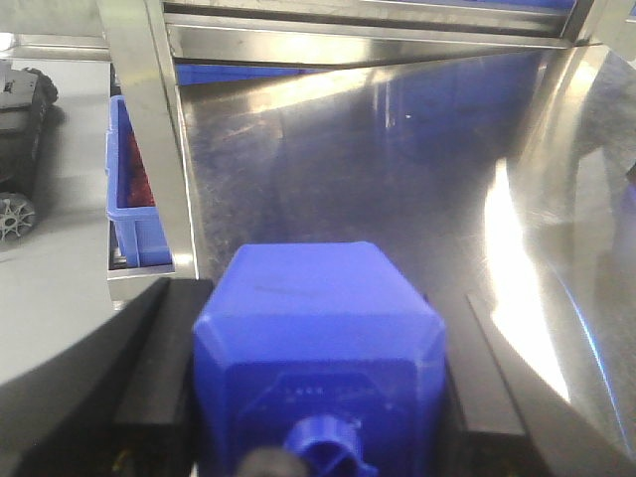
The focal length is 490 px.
**Question:** Which is closest to the camera between the spot at x=306, y=175 and the spot at x=23, y=162?
**Answer:** the spot at x=306, y=175

**Question:** What is the depth value of the spot at x=75, y=450? A rough figure will do. Spell it out.
**Answer:** six centimetres

**Question:** Need depth of the spot at x=544, y=418 from the camera. A rough figure will do. Spell it out.
**Answer:** seven centimetres

